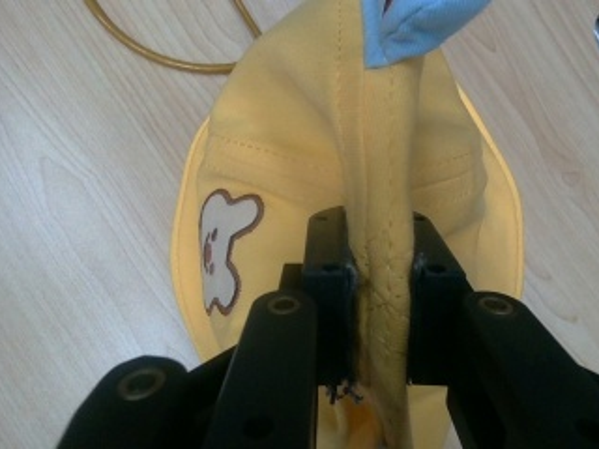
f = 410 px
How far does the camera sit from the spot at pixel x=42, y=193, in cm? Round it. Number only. 24
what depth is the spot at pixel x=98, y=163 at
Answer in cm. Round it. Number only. 24
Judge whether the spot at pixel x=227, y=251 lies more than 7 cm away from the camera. Yes
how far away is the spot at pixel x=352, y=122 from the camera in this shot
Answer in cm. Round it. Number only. 9
